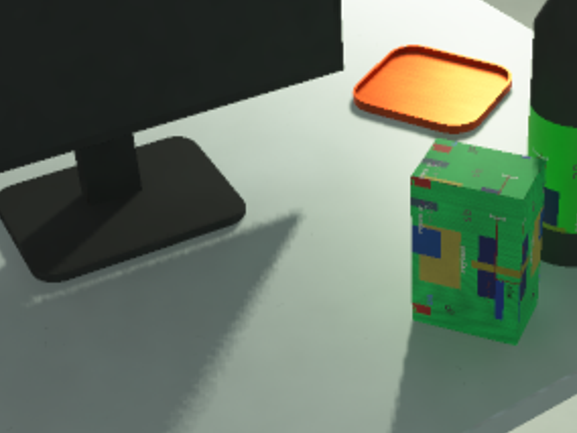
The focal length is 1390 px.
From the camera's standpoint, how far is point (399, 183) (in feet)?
4.648

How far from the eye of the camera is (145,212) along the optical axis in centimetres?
138.7

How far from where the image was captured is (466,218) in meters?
1.150

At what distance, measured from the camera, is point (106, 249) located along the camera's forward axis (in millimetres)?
1343

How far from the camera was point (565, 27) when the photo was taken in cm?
115.7

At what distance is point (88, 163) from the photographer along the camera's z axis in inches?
54.07

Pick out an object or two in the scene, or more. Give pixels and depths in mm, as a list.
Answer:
- box (476, 238): 1157 mm
- monitor (59, 5): 1261 mm
